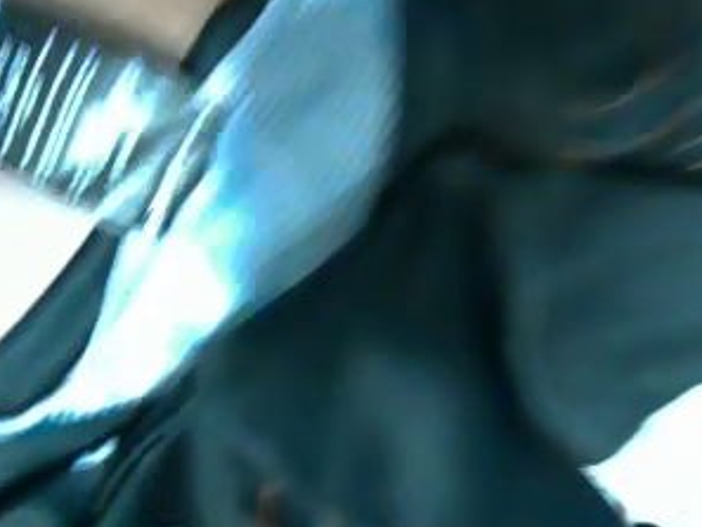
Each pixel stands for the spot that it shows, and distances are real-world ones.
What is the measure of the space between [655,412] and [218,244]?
0.113 m

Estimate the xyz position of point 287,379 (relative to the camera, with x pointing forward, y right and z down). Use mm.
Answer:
(176, -14, 27)

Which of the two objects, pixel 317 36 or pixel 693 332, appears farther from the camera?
pixel 693 332

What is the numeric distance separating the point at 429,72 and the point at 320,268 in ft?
0.160

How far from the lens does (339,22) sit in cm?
16.0

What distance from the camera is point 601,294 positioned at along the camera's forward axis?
0.582ft

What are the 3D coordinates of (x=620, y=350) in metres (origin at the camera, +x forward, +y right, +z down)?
(0.180, 0.065, 0.021)

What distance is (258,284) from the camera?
6.74 inches

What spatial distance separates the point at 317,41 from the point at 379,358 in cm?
7.0

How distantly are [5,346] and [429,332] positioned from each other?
0.091 metres

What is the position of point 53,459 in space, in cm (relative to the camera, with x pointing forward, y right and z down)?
(17.2, -6.5, 4.3)

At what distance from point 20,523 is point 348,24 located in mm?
129

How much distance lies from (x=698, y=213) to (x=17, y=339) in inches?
6.12

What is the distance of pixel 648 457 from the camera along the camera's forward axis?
0.187m

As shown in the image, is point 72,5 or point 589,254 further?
point 589,254

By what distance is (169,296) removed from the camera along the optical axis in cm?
16.9

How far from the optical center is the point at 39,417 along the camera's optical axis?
17.0 cm

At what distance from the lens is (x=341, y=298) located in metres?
0.174

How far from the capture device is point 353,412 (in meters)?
0.178

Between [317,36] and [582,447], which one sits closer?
[317,36]

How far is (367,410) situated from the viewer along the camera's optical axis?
177 millimetres
